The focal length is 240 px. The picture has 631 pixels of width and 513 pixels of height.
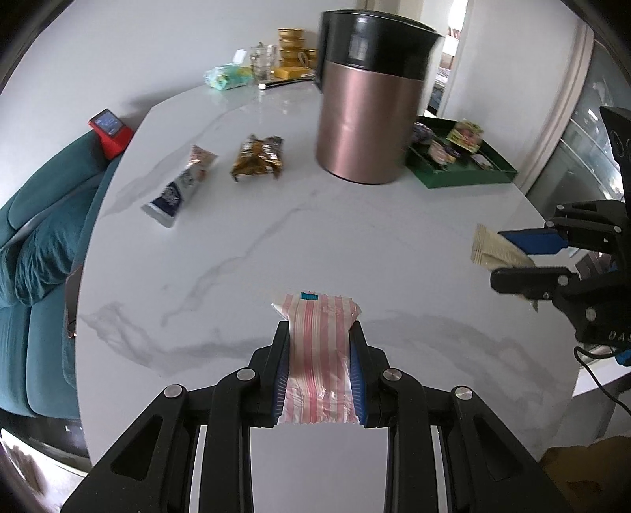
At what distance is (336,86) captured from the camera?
232 millimetres

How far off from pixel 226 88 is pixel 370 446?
89.1cm

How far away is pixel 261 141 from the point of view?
28.7 cm

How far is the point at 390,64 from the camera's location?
0.186m

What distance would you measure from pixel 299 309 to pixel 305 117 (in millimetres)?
476

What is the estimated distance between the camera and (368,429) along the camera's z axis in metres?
0.165

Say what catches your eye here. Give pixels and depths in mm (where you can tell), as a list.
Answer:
- kettle (371, 103): 229 mm
- round marble table (300, 237): 267 mm
- glass (262, 63)

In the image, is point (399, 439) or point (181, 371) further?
point (181, 371)

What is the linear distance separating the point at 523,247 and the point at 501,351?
0.153 meters

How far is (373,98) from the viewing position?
224 mm

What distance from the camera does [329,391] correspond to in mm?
99

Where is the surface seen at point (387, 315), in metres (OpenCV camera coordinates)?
(0.067, 0.047, 0.223)

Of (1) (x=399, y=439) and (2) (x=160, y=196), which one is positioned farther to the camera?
(2) (x=160, y=196)

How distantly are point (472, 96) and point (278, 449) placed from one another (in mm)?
1888

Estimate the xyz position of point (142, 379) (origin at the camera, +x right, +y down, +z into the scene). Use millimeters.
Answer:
(-167, 108, 167)

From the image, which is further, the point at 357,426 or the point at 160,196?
the point at 160,196

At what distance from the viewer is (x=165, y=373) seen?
174 mm

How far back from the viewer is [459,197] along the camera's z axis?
33.6 cm
